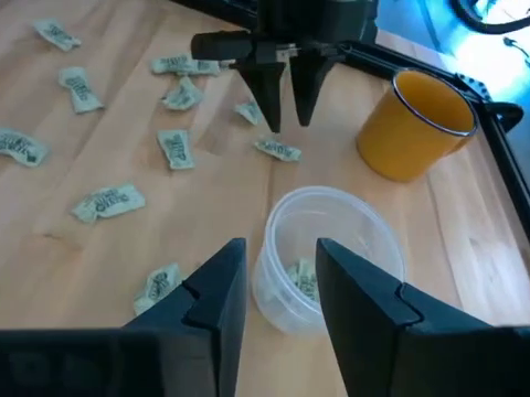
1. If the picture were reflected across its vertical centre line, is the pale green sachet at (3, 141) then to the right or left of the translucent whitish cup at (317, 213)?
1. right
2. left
1
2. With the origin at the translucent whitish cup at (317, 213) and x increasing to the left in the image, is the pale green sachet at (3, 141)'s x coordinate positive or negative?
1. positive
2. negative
1
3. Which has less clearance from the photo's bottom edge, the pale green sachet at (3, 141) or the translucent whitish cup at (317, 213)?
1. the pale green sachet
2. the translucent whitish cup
2
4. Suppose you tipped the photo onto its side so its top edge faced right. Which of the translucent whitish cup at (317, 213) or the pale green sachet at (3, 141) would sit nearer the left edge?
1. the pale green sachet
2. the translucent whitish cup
2
